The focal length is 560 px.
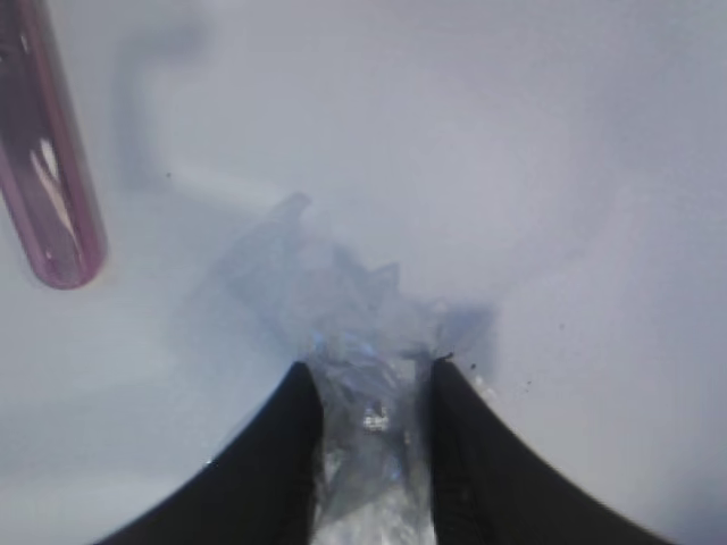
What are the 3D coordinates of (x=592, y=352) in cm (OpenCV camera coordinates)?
(5.7, 2.5, 14.1)

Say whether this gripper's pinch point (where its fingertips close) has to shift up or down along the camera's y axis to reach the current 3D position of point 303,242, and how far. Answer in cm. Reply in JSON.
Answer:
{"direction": "up", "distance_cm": 3.4}

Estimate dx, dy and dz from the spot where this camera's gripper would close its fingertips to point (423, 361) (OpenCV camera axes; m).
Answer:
(0.012, -0.006, 0.011)

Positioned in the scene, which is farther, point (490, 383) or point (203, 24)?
point (490, 383)

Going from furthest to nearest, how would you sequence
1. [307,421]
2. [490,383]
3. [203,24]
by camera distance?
[490,383] > [203,24] > [307,421]

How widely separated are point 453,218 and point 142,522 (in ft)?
0.29

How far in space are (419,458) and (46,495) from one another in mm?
95

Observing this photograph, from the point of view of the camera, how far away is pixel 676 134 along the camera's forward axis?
0.425ft

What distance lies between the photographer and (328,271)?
131 mm

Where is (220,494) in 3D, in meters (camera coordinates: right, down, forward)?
(-0.018, 0.031, 0.072)

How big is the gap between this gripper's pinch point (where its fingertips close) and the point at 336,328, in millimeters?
20

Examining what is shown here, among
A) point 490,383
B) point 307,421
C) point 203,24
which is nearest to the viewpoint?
point 307,421

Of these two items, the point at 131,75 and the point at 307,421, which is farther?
the point at 131,75

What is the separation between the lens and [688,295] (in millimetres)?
139

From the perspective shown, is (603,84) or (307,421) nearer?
(307,421)

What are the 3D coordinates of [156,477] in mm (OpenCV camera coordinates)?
(-52, 55, 140)

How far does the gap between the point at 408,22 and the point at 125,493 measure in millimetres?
130

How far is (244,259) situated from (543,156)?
7.2 cm

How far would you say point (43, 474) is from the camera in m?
0.14

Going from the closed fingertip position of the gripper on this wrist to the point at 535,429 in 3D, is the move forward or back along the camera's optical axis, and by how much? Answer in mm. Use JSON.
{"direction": "forward", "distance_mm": 25}

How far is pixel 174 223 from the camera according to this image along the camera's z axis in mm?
126

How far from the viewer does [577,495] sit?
0.235 feet

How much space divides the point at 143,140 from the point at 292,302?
0.159 feet

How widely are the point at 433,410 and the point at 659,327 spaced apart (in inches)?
2.80

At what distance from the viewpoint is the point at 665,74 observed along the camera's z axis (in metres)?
0.13

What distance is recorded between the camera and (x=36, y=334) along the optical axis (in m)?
0.13

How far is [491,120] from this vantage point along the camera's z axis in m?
0.12
